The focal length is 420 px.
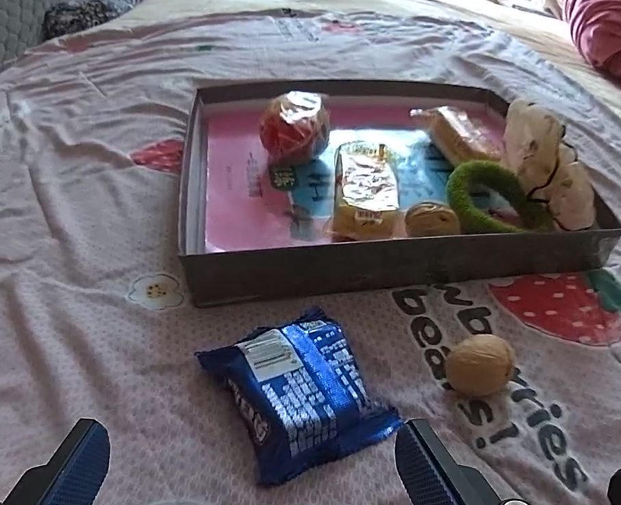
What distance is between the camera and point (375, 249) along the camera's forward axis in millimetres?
223

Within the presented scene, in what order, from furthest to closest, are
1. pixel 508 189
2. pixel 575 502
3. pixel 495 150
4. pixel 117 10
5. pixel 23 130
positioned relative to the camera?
pixel 117 10 → pixel 23 130 → pixel 495 150 → pixel 508 189 → pixel 575 502

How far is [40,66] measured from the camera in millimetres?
548

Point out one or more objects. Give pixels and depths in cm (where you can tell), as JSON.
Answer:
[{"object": "yellow snack pack", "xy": [366, 190], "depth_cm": 25.5}, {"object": "blue snack packet", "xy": [298, 399], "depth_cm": 16.4}, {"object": "walnut", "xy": [479, 365], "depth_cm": 17.6}, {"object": "shallow grey box", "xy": [401, 259], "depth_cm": 23.0}, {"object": "red wrapped ball", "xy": [294, 128], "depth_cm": 28.1}, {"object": "green ring", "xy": [490, 197]}]

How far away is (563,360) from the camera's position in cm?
20.2

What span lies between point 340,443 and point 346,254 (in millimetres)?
97

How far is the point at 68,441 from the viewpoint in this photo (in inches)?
3.40

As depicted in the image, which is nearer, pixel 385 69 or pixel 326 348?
pixel 326 348

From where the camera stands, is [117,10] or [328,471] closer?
[328,471]

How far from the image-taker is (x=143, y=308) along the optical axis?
218mm

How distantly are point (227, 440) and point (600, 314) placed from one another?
240mm

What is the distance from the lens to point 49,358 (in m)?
0.184

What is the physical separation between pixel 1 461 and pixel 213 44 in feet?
1.875

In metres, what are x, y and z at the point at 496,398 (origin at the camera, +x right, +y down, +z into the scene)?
(0.093, 0.068, 0.186)

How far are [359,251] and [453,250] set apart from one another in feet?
0.186

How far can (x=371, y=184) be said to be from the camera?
0.857 ft

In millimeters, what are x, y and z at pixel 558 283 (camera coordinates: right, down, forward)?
(166, 15, 249)

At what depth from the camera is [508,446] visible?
16.4 centimetres
